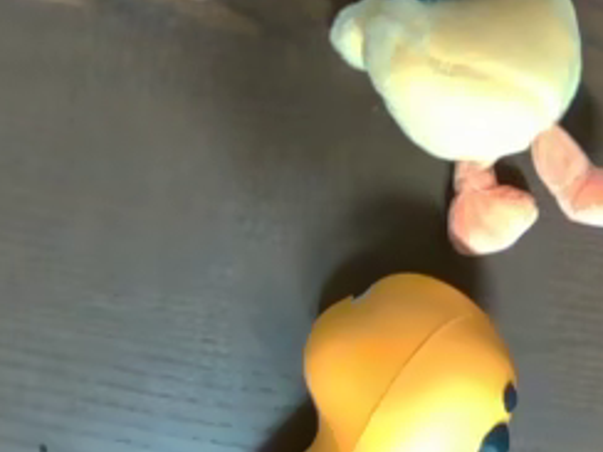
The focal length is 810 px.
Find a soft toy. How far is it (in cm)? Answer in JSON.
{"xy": [465, 43], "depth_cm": 23.5}
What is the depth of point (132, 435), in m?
0.28
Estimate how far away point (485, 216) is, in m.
0.28
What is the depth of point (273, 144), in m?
0.29
